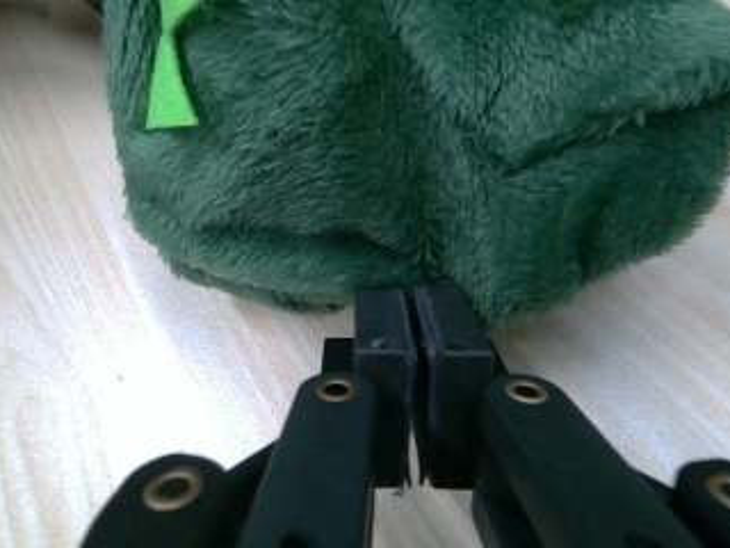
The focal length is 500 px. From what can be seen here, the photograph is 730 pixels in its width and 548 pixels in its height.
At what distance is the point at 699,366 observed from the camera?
0.369 ft

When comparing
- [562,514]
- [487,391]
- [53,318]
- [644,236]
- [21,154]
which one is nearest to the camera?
[562,514]

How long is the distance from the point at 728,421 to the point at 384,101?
0.098 meters

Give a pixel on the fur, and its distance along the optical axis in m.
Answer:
(441,138), 0.095 m

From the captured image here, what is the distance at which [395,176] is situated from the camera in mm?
99

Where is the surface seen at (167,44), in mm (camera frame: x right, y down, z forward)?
(-36, -41, 88)

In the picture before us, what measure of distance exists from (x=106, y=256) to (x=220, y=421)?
0.064 meters

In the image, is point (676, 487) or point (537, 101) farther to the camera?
point (537, 101)

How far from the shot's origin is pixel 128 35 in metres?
0.090

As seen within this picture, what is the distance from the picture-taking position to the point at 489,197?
96 millimetres

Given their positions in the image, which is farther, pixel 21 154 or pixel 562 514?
pixel 21 154

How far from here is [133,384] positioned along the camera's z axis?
0.411 feet

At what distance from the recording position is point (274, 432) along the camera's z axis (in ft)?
0.380

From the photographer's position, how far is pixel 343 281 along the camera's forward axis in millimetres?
90

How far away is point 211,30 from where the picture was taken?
3.43 inches

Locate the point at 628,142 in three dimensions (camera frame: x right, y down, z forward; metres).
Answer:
(0.047, -0.023, 0.089)

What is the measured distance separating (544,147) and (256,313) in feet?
0.264

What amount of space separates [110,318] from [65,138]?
0.079 metres
